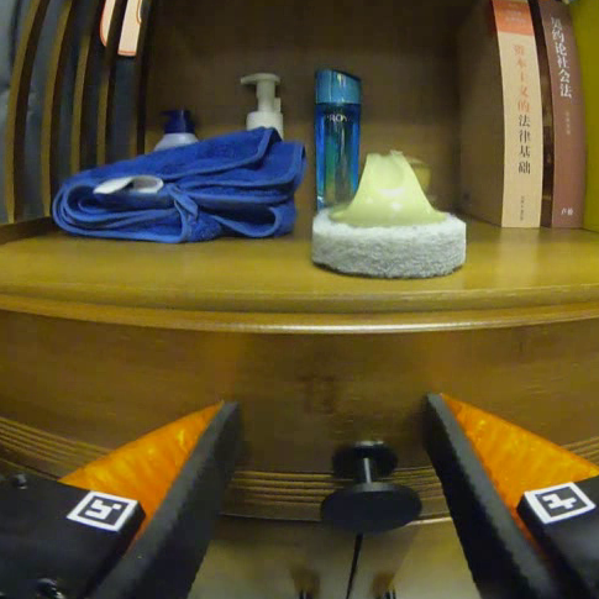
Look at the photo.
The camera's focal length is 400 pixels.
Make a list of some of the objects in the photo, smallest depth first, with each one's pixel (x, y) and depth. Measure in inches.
1. round scrub brush: [389, 229]; 7.1 in
2. blue towel: [242, 183]; 10.5 in
3. blue bottle: [337, 94]; 16.5 in
4. white pump bottle: [268, 113]; 17.9 in

